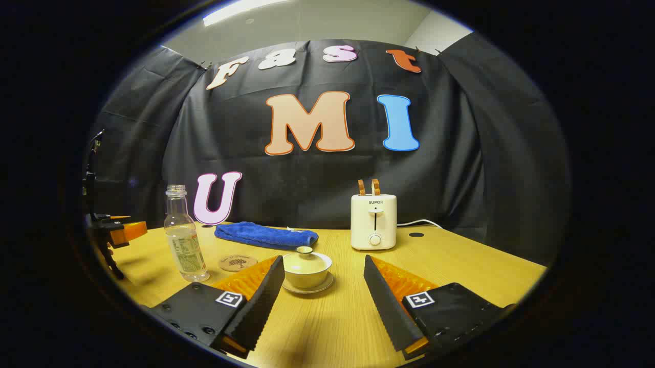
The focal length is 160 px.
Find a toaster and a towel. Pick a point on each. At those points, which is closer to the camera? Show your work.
Toaster: at (374, 221), depth ≈ 43.4 cm
Towel: at (266, 235), depth ≈ 48.1 cm
Comparison: 43.4 < 48.1
Answer: toaster
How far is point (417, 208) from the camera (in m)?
0.666
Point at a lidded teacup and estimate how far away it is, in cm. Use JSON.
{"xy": [306, 269], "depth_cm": 22.7}
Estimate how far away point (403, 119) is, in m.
0.647
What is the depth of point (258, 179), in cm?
73.3
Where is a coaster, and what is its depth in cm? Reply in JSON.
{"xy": [238, 262], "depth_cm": 31.7}
